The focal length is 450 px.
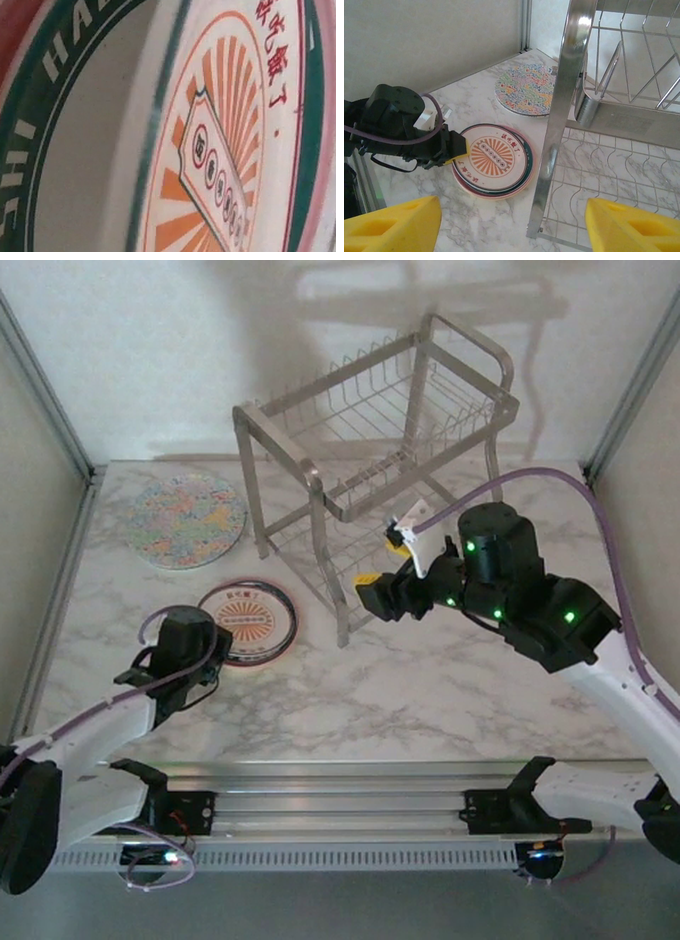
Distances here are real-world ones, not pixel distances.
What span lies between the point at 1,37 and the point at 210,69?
56 mm

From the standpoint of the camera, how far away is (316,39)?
0.191m

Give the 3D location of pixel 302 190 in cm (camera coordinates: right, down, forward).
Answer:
(6.3, 3.1, 21.5)

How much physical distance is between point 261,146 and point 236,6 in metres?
0.067

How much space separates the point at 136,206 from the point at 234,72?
91mm

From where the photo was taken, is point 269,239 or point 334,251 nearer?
point 269,239

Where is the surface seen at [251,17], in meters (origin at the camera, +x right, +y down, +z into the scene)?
(0.025, -0.033, 0.143)

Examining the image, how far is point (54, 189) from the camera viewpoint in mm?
133

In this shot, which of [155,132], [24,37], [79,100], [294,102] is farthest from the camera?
[294,102]

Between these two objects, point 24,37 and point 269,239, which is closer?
point 24,37

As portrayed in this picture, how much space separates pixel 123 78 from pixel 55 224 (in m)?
0.052

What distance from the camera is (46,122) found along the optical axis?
0.405ft

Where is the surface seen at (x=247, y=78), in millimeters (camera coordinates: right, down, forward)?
(26, -16, 154)

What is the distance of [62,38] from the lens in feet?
0.392

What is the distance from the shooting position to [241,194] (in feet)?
0.551

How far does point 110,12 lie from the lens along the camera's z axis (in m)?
0.135

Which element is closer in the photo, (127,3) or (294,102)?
(127,3)

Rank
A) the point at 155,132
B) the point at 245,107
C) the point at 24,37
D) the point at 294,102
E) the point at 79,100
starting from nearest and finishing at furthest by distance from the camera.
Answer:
the point at 155,132, the point at 24,37, the point at 79,100, the point at 245,107, the point at 294,102

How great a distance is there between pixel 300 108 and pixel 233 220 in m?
0.064

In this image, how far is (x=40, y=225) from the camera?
0.130 metres

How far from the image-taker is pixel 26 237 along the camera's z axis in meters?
0.123

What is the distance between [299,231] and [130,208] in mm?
174

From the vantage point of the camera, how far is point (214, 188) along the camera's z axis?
0.471 ft
